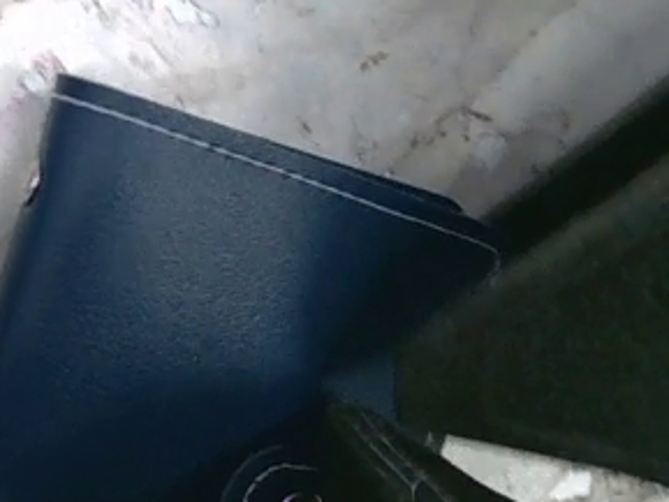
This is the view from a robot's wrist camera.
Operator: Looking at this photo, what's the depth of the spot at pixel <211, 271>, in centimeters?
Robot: 14.1cm.
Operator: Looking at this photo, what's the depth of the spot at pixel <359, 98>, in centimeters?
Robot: 16.7cm.
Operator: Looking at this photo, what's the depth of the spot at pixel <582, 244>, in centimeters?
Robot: 12.2cm.
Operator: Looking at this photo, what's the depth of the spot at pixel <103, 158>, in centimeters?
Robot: 13.2cm.
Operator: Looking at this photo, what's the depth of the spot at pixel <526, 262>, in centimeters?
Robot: 12.6cm.
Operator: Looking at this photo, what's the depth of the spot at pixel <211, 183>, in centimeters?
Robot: 13.9cm.
